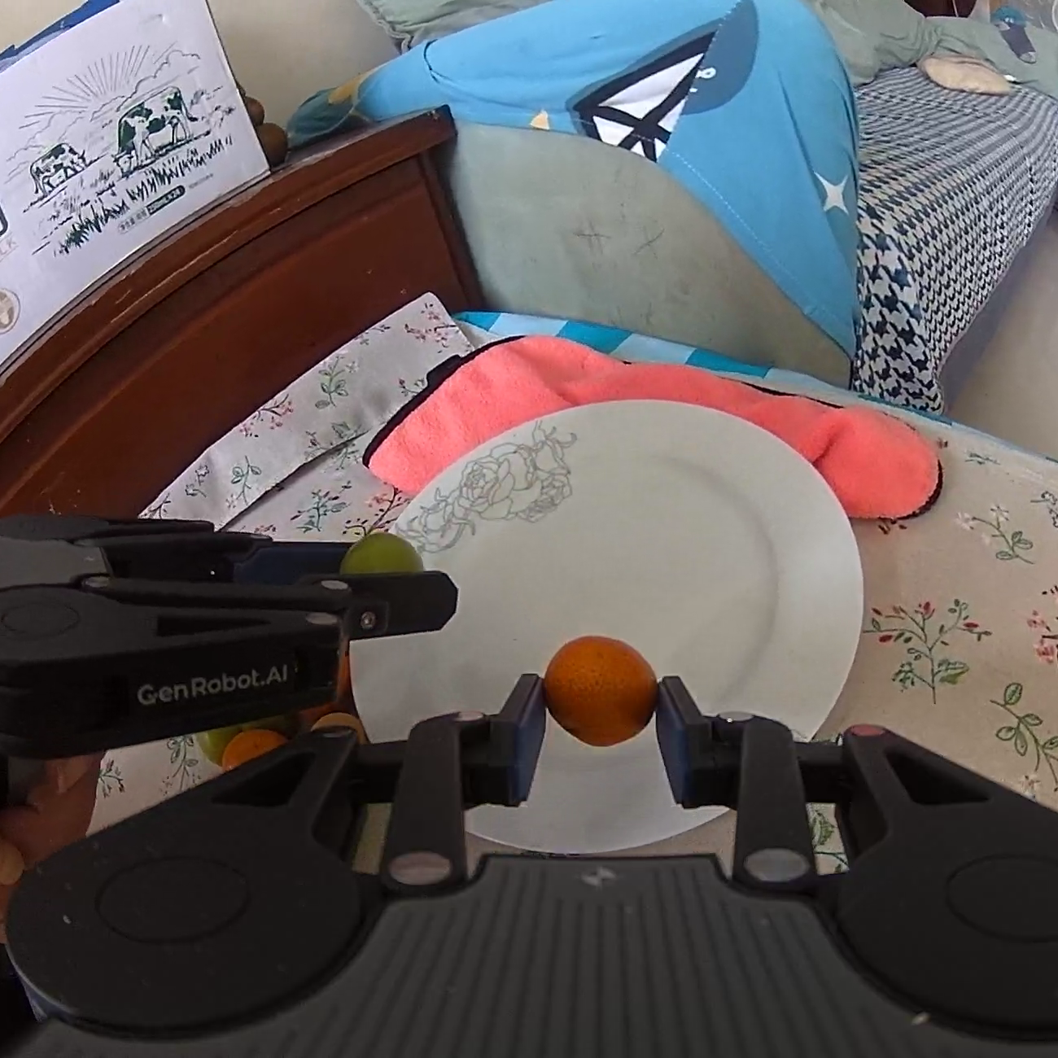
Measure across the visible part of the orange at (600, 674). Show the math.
True size ≈ 2.6 cm
Edge pixels: (600, 636), (600, 745)
Size in the image = 745 - 636 = 109 px
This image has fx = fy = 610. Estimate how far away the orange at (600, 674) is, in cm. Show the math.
Depth = focal length * true size / size in the image = 610 * 2.6 / 109 = 14.6 cm
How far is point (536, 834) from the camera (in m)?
0.17
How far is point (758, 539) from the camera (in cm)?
23.3
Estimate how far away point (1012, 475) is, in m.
0.24
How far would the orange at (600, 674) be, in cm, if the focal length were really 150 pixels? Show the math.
Depth = focal length * true size / size in the image = 150 * 2.6 / 109 = 3.6 cm
